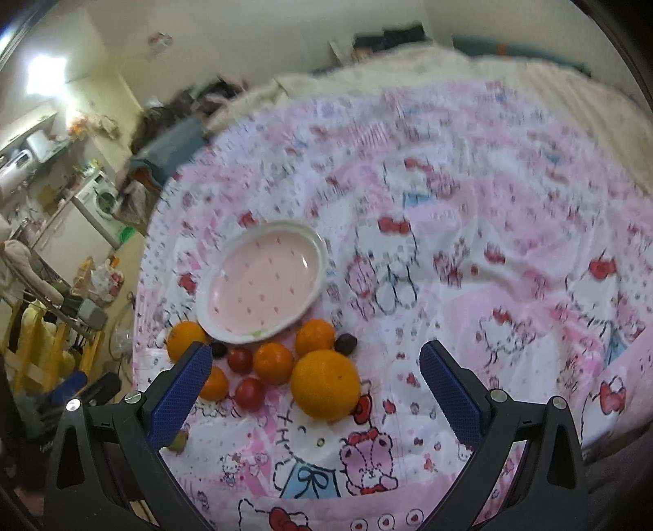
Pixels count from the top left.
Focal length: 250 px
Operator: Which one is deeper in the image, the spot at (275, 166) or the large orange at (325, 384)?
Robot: The spot at (275, 166).
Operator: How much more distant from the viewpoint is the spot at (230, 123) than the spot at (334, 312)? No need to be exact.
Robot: 516 millimeters.
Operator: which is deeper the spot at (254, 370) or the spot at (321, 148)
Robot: The spot at (321, 148).
